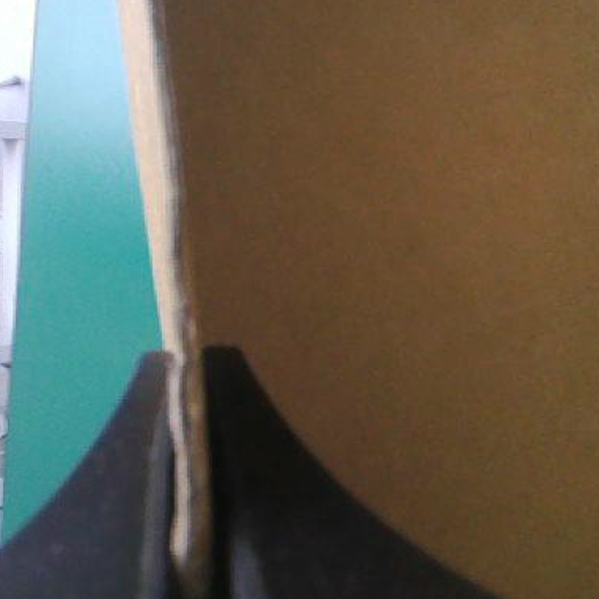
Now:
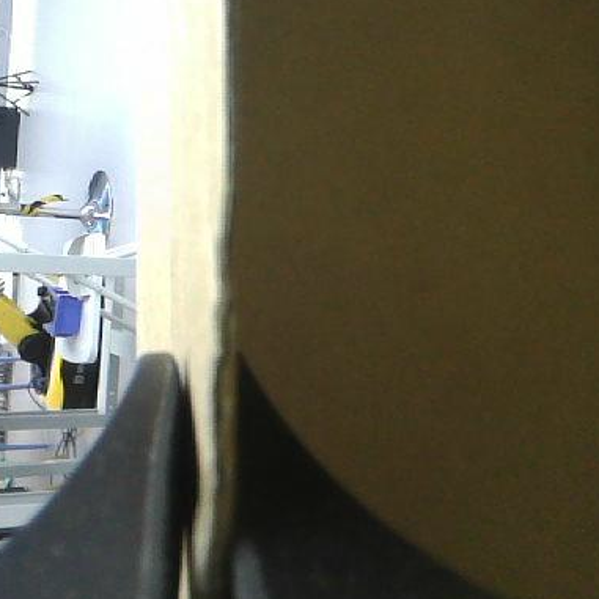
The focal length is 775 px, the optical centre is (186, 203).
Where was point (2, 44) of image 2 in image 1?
out of view
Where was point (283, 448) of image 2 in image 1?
on the gripper
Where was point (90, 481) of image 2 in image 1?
on the gripper
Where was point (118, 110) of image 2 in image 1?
out of view
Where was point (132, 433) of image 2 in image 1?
on the gripper
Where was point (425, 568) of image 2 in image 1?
on the gripper
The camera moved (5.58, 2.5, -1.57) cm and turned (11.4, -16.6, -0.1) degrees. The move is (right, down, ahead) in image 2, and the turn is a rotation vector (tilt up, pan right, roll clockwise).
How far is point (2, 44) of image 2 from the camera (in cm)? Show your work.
Same point in image 1: out of view, so can't triangulate
Depth ≈ 602.1 cm
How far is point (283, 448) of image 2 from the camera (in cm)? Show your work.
Same point in image 1: it moves with the camera, so can't triangulate
Depth ≈ 8.7 cm
